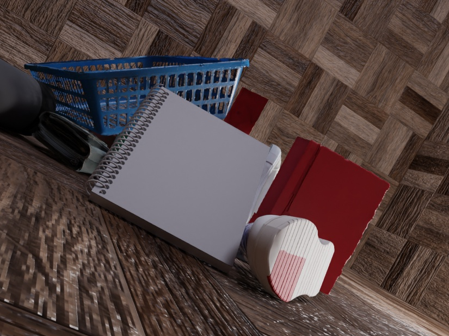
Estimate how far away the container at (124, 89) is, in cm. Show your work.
Edges: (33, 77), (248, 63)
Real span: about 35.1 cm
Span in pixels = sqrt((248 - 33)^2 + (77 - 63)^2) = 215 px
Focal length: about 500 px
Distance = focal length * real span / span in pixels = 500 * 35.1 / 215 = 81.6 cm
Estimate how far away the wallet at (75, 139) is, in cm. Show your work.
Edges: (38, 122), (99, 162)
Real span: about 10.6 cm
Span in pixels = sqrt((99 - 38)^2 + (162 - 122)^2) = 73 px
Distance = focal length * real span / span in pixels = 500 * 10.6 / 73 = 72.6 cm
